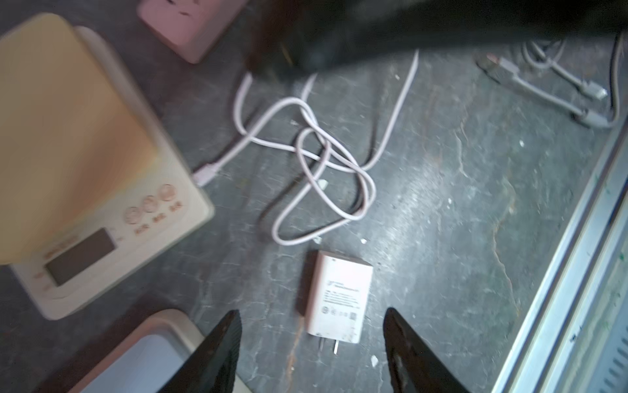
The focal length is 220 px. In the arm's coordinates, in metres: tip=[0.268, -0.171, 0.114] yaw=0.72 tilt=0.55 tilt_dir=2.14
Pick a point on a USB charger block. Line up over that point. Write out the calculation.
USB charger block: at (341, 281)
Where the gripper would land: (301, 263)
Gap right in the picture ≈ 0.031 m
Gap up in the picture ≈ -0.010 m
Picture right, in the arm's axes = (cos(yaw), sin(yaw)) = (cos(0.72), sin(0.72)) = (0.752, 0.659)
Picture up, in the arm's axes = (-sin(yaw), cos(yaw)) = (-0.659, 0.752)
Move = gap right × picture right + gap up × picture up = 0.031 × (0.752, 0.659) + (-0.010) × (-0.659, 0.752) = (0.030, 0.013) m
New position = tip + move = (0.268, -0.171) + (0.030, 0.013) = (0.298, -0.158) m
Distance to move = √(0.030² + 0.013²) = 0.033 m
Lined up to begin with (within 0.02 m)? 0.033 ≥ 0.02, so no
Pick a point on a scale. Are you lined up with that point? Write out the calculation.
Scale: at (160, 208)
Where the gripper would land: (301, 263)
Gap right in the picture ≈ -0.110 m
Gap up in the picture ≈ 0.047 m
Picture right, in the arm's axes = (cos(yaw), sin(yaw)) = (cos(0.72), sin(0.72)) = (0.752, 0.659)
Picture up, in the arm's axes = (-sin(yaw), cos(yaw)) = (-0.659, 0.752)
Move = gap right × picture right + gap up × picture up = -0.110 × (0.752, 0.659) + 0.047 × (-0.659, 0.752) = (-0.114, -0.037) m
New position = tip + move = (0.268, -0.171) + (-0.114, -0.037) = (0.154, -0.208) m
Distance to move = √((-0.114)² + (-0.037)²) = 0.120 m
Lined up (within 0.02 m)? 0.120 ≥ 0.02, so no
